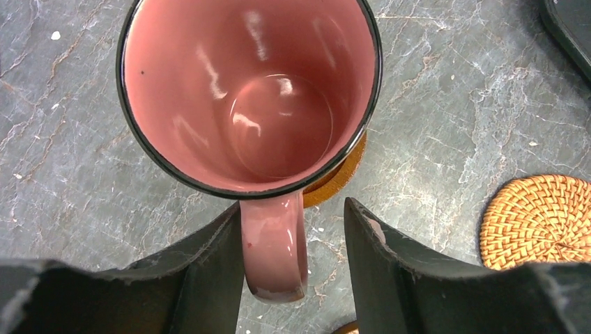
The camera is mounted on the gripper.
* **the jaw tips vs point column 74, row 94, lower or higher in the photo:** Lower.
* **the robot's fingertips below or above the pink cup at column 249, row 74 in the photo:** Below.
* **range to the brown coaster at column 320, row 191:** 21 cm.
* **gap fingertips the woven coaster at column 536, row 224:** 18 cm.
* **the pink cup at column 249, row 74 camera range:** 15 cm.
